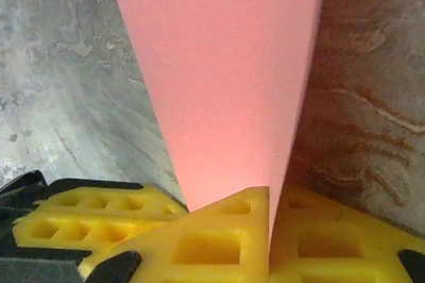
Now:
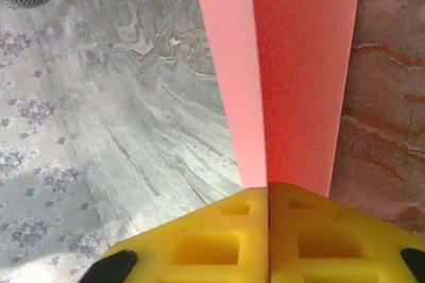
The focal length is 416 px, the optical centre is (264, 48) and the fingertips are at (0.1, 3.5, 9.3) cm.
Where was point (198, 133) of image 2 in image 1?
[134, 140]
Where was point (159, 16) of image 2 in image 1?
[96, 18]
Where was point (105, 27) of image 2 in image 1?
[49, 25]
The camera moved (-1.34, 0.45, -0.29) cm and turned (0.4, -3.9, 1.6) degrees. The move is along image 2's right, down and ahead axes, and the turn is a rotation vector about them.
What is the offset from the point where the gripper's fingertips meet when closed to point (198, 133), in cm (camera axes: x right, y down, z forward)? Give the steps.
In image 1: (134, 140)
Lens distortion: small
Corrected for the turn = (134, 140) rotated by (-0.4, 3.9, -1.6) degrees = (167, 144)
Parallax in x = 167 - 198 = -31 px
Pixels from centre = 167 - 264 = -97 px
Depth = (focal length * move right - pixels from centre * move ahead) / parallax = (416 * (-1.34) - (-97) * (-0.29)) / (-31) = (-557.44 - 28.13) / (-31) = -585.57 / (-31) = 18.9 cm
Right of the camera = (x - centre x) * depth / focal length = (198 - 264) * 18.9 / 416 = -3.0 cm
Down from the camera = (y - centre y) * depth / focal length = (133 - 48) * 18.9 / 416 = 3.9 cm
Offset = (right, down, depth) - fingertips = (-3.0, 3.9, 18.9) - (0.1, 3.5, 9.3) = (-3.1, 0.4, 9.6) cm
Between the fingers? no
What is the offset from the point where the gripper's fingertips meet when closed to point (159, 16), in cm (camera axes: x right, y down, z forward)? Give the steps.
In image 1: (96, 18)
Lens distortion: small
Corrected for the turn = (96, 18) rotated by (-0.4, 3.9, -1.6) degrees = (127, 26)
Parallax in x = 127 - 159 = -32 px
Pixels from centre = 127 - 264 = -137 px
Depth = (focal length * move right - pixels from centre * move ahead) / parallax = (416 * (-1.34) - (-137) * (-0.29)) / (-32) = (-557.44 - 39.73) / (-32) = -597.17 / (-32) = 18.7 cm
Right of the camera = (x - centre x) * depth / focal length = (159 - 264) * 18.7 / 416 = -4.7 cm
Down from the camera = (y - centre y) * depth / focal length = (16 - 48) * 18.7 / 416 = -1.4 cm
Offset = (right, down, depth) - fingertips = (-4.7, -1.4, 18.7) - (0.1, 3.5, 9.3) = (-4.8, -4.9, 9.4) cm
Between the fingers? no
